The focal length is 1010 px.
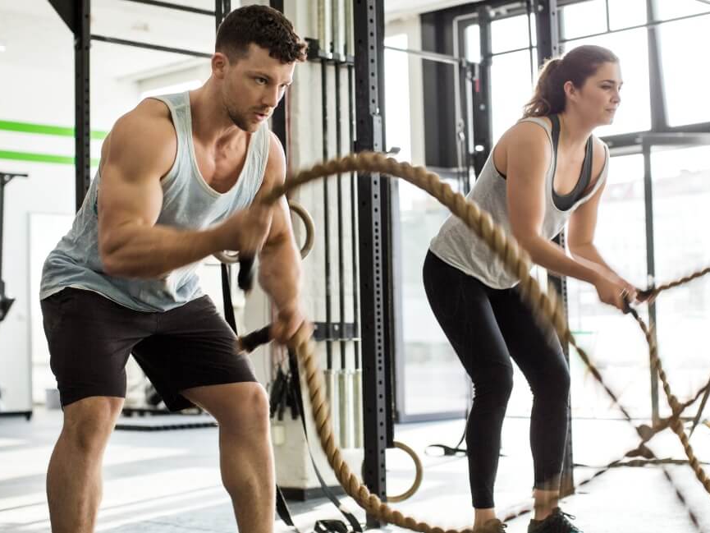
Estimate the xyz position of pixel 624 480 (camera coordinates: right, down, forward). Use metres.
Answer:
(1.21, 0.96, 4.48)

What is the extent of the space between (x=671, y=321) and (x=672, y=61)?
2.00m

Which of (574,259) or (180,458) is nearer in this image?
(574,259)

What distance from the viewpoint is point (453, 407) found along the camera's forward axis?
28.1 ft

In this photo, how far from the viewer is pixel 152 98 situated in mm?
2103

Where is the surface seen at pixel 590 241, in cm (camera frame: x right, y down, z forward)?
(71, -8, 300)

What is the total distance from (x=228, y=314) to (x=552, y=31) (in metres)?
2.00

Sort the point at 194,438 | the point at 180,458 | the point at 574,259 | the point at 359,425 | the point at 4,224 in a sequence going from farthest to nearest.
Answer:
the point at 4,224, the point at 194,438, the point at 180,458, the point at 359,425, the point at 574,259

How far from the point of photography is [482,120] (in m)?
6.24

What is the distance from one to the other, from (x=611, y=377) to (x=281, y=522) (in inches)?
151

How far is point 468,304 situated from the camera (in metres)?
2.68

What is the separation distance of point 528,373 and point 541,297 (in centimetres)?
127

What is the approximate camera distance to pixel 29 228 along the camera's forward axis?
34.3 ft

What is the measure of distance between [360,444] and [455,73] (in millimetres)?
4475

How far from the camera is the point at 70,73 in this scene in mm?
10920

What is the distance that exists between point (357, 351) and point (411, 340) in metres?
4.12

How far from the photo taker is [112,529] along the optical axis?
3672 millimetres

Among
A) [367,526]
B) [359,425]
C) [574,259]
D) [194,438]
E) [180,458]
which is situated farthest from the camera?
[194,438]

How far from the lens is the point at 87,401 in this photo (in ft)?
6.74

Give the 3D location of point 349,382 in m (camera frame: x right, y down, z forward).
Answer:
(-0.02, 0.49, 4.27)

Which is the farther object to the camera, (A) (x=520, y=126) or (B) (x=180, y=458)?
(B) (x=180, y=458)

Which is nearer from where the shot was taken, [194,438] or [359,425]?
[359,425]

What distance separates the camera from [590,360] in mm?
2210
